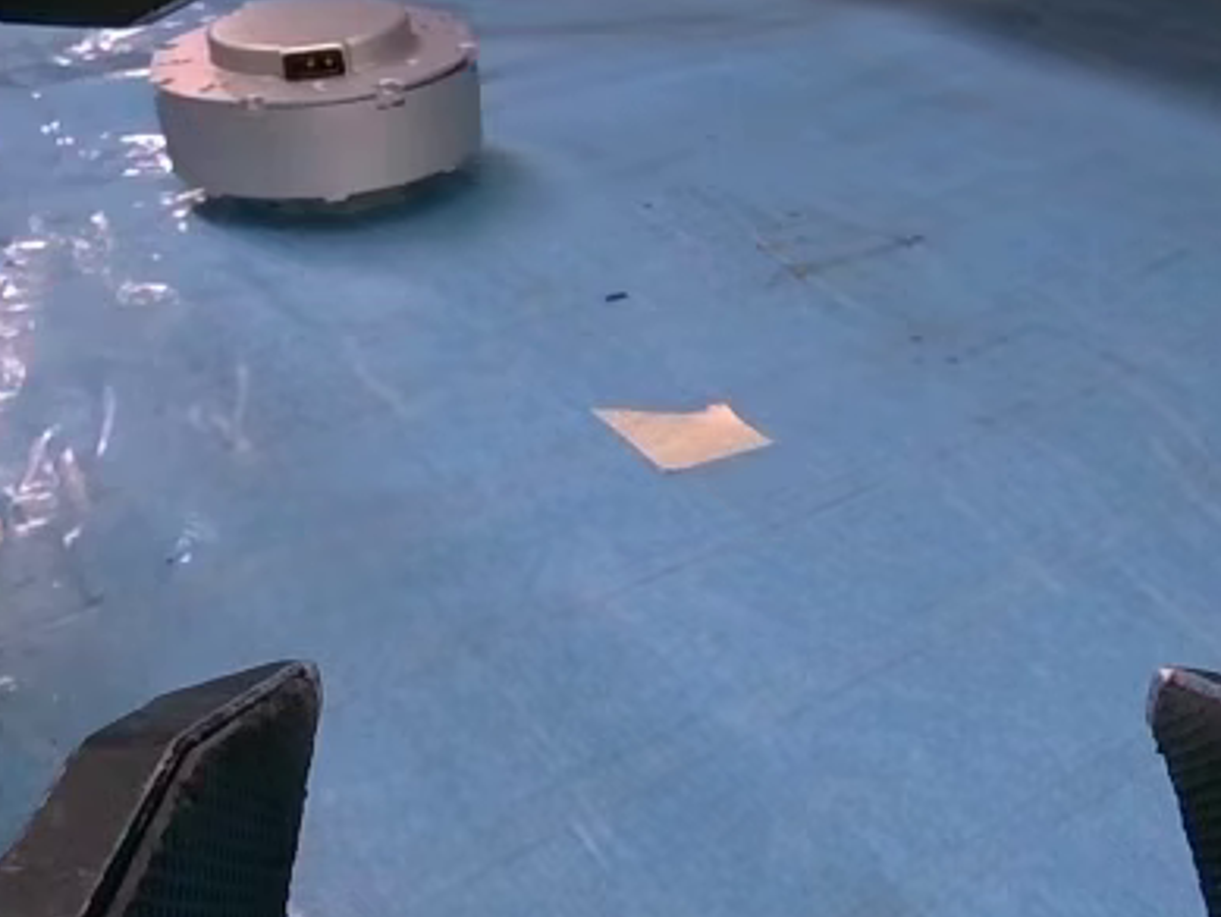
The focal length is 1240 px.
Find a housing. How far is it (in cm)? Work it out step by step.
Location: (321, 98)
Edge pixels: (155, 98), (478, 98)
Apparent span = 478 - 155 = 323 px
Actual span: about 8.6 cm
Distance from the camera = focal length * actual span / apparent span = 1240 * 8.6 / 323 = 33.0 cm
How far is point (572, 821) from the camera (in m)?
0.176
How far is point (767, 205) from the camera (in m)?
0.360
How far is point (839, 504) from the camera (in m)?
0.239
